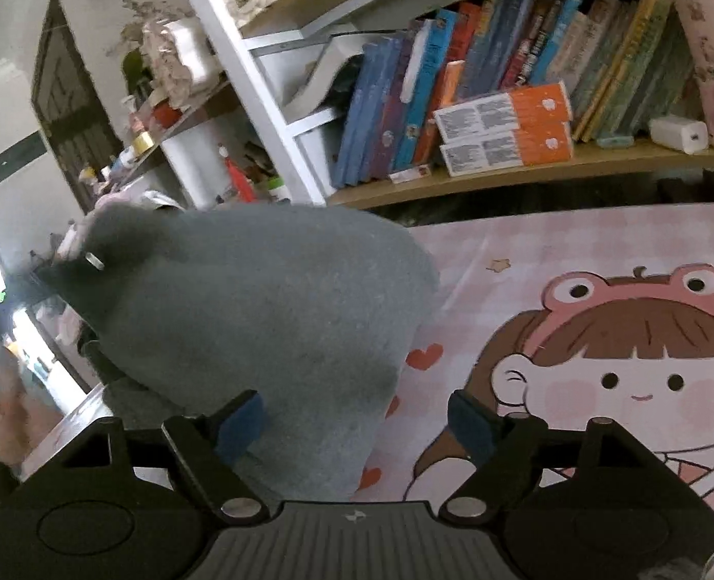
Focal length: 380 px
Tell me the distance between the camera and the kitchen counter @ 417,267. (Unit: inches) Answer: no kitchen counter in this image
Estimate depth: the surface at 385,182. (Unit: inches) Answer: 20.3 inches
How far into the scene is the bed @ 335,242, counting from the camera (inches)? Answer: not in the image
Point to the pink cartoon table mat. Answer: 597,250
